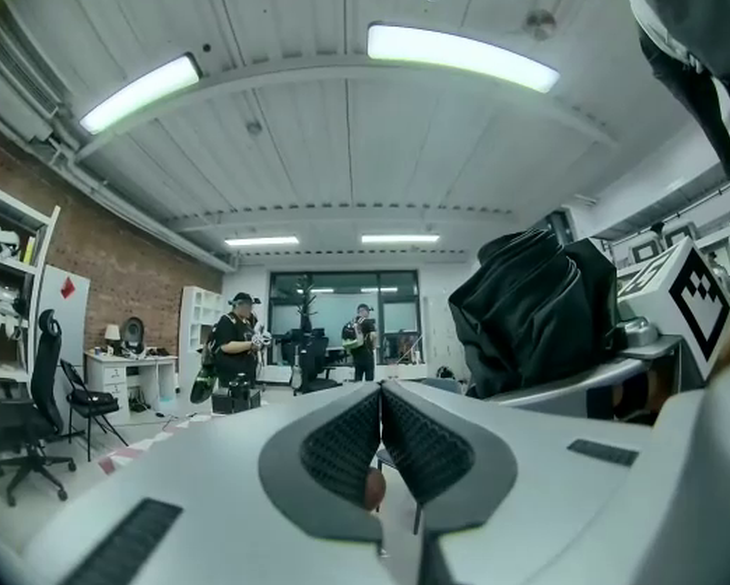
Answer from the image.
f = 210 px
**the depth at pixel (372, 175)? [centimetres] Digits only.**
231

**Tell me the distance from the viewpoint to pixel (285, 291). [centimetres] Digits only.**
495

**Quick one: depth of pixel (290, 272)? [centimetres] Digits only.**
499

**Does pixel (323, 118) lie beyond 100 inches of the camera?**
No

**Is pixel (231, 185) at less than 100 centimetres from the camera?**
No

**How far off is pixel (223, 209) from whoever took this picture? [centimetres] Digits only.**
283

